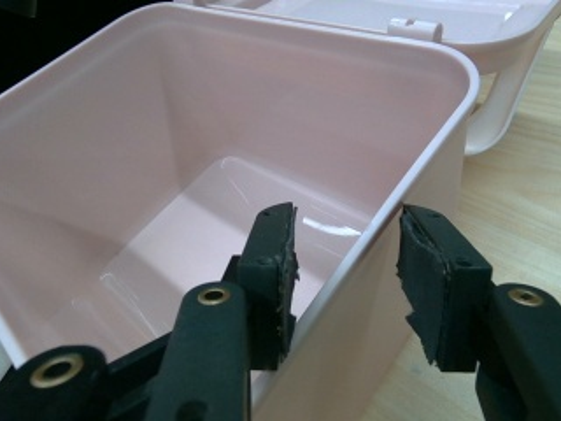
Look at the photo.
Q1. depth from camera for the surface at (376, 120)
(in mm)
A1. approximately 193 millimetres

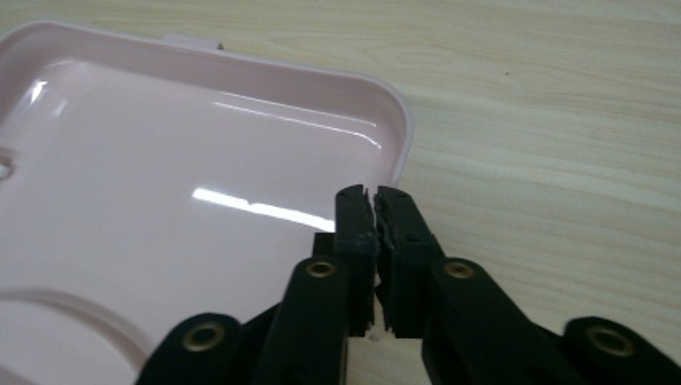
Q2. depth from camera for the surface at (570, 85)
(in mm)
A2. approximately 218 millimetres

